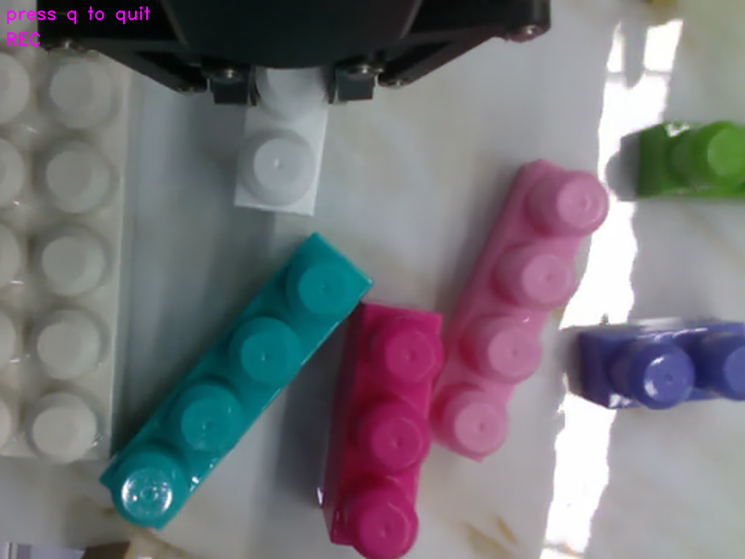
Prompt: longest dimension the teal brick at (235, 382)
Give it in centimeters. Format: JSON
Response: {"result_cm": 12.1}

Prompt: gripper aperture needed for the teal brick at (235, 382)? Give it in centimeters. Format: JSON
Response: {"result_cm": 3.1}

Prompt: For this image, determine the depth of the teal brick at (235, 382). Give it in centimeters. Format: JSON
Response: {"result_cm": 26.2}

